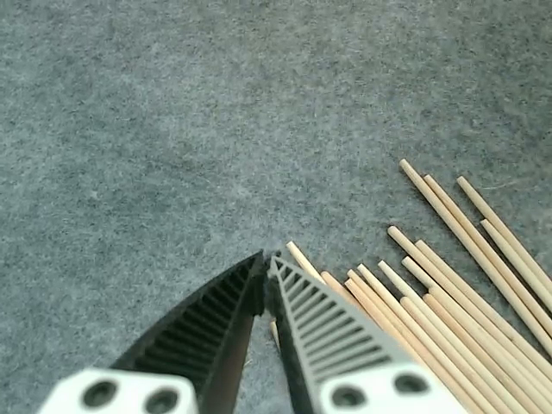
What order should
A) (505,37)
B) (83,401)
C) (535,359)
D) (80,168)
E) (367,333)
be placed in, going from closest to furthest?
(83,401) → (367,333) → (535,359) → (80,168) → (505,37)

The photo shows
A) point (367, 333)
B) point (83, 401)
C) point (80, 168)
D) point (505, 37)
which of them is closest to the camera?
point (83, 401)

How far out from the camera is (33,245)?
0.735ft

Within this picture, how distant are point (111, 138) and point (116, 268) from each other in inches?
3.29

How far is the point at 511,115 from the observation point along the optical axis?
25.2cm

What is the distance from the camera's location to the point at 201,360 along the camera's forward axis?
85 millimetres

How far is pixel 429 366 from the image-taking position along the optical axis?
0.639 feet

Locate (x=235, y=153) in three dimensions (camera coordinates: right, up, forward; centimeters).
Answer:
(-2.5, 3.4, 24.3)

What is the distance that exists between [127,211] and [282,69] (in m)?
0.137

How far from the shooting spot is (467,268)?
22.0 centimetres

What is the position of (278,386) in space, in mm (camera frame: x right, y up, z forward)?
(1, -92, 201)

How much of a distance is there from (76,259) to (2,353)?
6.0 centimetres

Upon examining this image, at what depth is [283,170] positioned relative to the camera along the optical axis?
239 millimetres

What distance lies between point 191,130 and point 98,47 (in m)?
0.094

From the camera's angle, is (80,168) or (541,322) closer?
(541,322)

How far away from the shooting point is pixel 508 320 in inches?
8.34

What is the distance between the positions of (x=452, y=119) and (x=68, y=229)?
24.5 centimetres

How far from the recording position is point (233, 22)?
0.276 metres

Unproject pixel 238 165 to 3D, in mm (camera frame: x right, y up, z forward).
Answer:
(-23, 26, 240)

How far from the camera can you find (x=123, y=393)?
0.070 metres

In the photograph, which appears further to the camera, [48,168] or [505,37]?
[505,37]

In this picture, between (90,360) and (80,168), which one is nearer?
(90,360)

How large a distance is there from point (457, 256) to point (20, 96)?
11.48 inches
